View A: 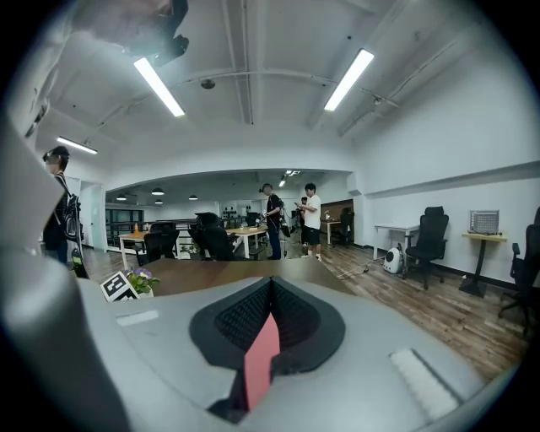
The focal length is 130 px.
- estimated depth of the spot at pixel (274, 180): 15.6 feet.
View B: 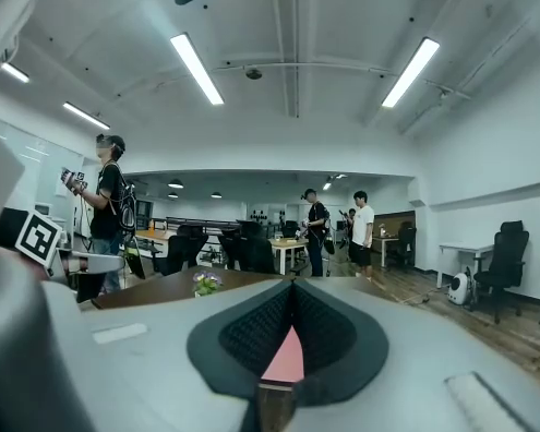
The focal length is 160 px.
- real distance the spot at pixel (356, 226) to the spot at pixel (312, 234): 2.4 feet.
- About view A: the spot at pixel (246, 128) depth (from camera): 8.6 feet.
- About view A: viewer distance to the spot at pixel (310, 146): 9.0 feet.
